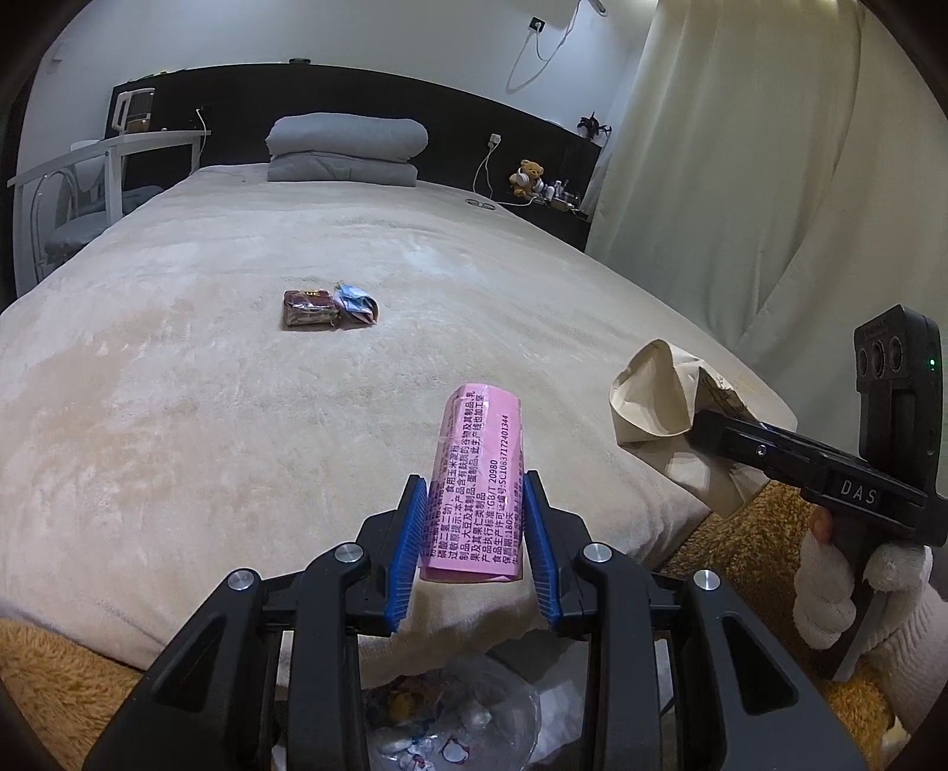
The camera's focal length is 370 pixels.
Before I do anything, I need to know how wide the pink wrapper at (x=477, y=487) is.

28 millimetres.

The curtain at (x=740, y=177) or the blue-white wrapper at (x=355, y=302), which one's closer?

The blue-white wrapper.

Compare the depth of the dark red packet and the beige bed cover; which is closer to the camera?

The beige bed cover.

